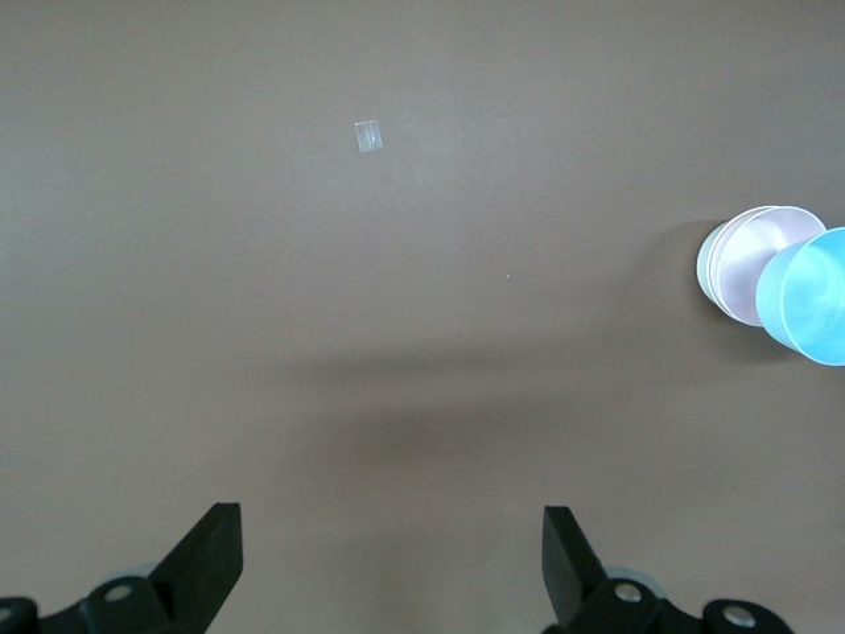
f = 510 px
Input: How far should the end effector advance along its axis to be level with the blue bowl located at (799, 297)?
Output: 0.281 m
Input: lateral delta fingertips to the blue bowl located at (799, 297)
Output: 0.332 m right
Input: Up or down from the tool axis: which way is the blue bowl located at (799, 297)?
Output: up
